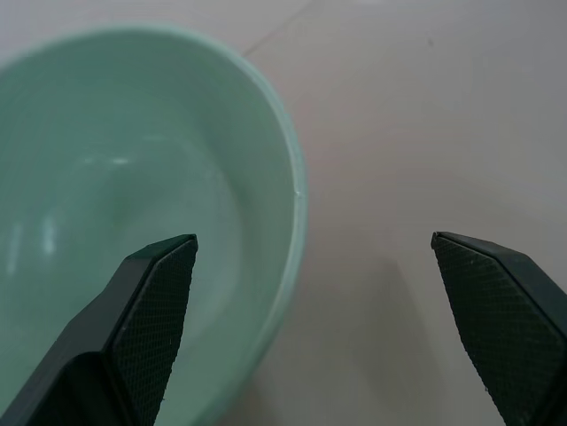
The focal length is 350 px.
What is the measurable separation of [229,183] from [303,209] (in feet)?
0.196

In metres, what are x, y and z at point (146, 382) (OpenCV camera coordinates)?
(-0.026, 0.032, 0.066)

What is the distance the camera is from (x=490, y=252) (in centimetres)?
7.7

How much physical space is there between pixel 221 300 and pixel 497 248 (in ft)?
0.292

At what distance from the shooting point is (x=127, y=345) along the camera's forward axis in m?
0.060

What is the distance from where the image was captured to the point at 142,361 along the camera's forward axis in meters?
0.065

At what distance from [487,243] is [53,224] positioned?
0.519 ft

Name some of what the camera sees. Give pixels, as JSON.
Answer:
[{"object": "green bowl", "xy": [116, 195]}]

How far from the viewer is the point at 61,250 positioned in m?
0.144

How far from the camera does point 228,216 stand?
139mm

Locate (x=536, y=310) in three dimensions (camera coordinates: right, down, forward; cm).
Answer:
(4.6, 1.7, 6.2)

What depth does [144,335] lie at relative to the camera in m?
0.066

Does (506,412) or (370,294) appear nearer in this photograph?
(506,412)

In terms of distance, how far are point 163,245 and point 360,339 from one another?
0.068m

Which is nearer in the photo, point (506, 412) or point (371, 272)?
point (506, 412)

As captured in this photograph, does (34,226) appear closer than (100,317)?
No

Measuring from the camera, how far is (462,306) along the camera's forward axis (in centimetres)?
8.7

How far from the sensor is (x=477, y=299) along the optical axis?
80mm
